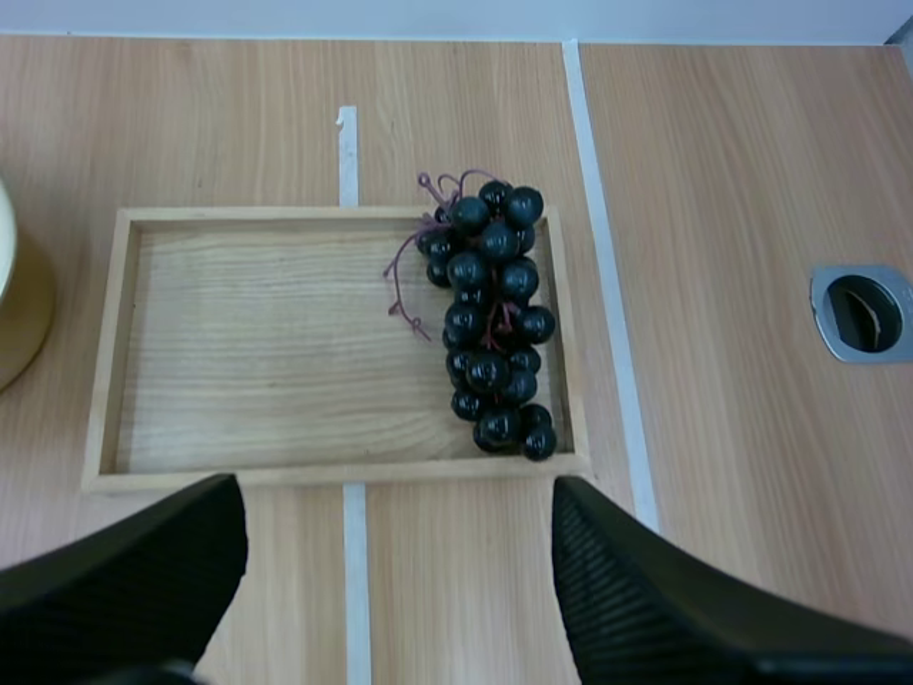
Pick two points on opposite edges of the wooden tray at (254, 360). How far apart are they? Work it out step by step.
True size ≈ 15.9 cm
Edges: (326, 208), (337, 482)
Size in pixels = √((337 − 326)² + (482 − 208)²) = 274 px
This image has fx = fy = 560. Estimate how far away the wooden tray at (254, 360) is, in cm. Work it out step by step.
Depth = focal length × true size ÷ size in pixels = 560 × 15.9 ÷ 274 = 32.5 cm
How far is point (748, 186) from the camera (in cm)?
38.7
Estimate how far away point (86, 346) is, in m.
0.32
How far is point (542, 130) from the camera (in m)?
0.39
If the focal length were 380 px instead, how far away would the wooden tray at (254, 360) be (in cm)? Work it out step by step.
Depth = focal length × true size ÷ size in pixels = 380 × 15.9 ÷ 274 = 22.1 cm
